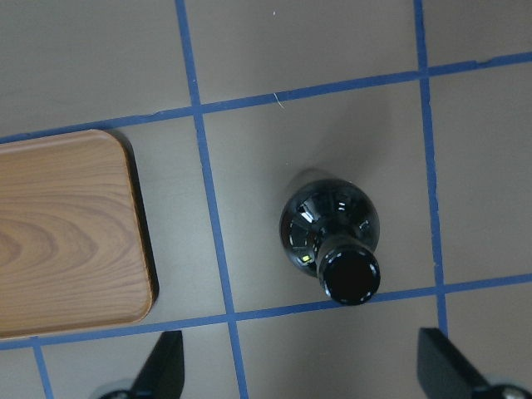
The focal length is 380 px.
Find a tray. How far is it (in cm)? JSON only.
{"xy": [58, 232], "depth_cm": 42.5}
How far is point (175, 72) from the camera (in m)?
0.40
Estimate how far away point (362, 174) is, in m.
0.41
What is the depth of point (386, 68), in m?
0.39
